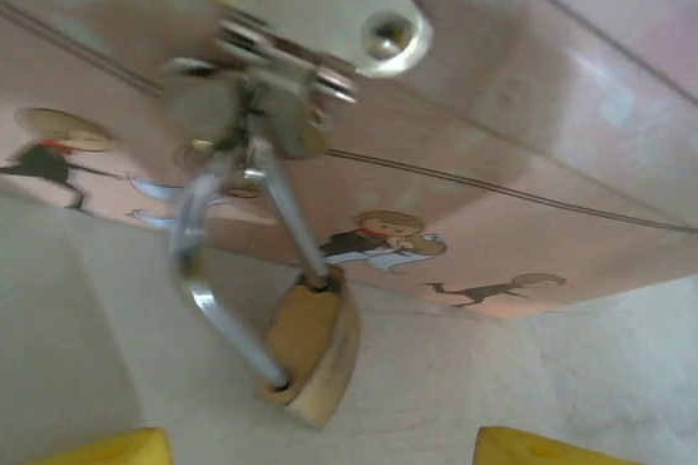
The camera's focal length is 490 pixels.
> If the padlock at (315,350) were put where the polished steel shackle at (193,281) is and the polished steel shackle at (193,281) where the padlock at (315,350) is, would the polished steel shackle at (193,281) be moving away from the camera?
yes
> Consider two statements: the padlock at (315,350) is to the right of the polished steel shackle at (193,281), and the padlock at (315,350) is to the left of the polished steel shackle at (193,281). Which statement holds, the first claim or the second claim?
the first claim
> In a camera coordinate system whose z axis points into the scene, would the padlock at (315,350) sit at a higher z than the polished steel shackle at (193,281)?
yes
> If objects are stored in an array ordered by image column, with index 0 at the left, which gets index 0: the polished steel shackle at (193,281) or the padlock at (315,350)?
the polished steel shackle
